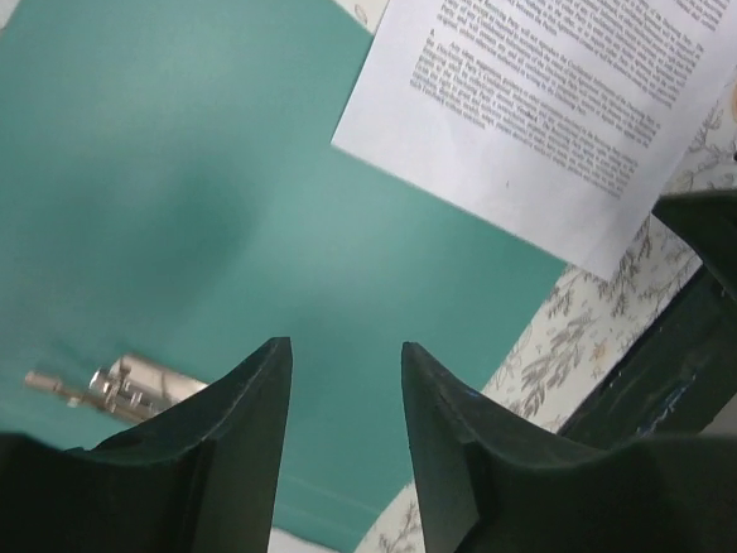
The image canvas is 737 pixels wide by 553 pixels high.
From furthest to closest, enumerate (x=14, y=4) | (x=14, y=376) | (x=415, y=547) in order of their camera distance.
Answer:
1. (x=415, y=547)
2. (x=14, y=376)
3. (x=14, y=4)

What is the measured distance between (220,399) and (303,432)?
217mm

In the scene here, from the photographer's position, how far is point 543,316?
329 mm

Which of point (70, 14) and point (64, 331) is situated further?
point (64, 331)

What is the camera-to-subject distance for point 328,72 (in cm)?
24.2

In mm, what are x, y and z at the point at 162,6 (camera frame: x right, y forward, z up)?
(-89, 211, 116)

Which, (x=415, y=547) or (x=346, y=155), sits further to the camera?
(x=415, y=547)

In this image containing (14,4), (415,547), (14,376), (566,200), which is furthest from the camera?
(415,547)

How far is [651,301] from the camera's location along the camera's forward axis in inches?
14.01

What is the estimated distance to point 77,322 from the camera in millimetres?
237

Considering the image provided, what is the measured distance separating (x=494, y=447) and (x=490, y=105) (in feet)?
0.785

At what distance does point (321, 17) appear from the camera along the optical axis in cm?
23.3

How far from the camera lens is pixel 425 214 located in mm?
280

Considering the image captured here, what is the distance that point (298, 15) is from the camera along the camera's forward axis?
23.0cm

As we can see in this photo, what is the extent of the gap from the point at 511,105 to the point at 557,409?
0.215m

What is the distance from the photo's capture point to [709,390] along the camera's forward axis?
1.340 feet

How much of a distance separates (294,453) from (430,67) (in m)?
0.233

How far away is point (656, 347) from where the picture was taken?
0.373 meters

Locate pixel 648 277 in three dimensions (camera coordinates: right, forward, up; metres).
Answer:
(0.193, 0.348, -0.001)

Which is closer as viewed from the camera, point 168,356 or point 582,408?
point 168,356

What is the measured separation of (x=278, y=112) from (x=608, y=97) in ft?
0.635

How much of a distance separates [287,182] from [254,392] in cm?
17.0

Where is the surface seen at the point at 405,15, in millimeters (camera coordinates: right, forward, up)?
(18, 245, 127)
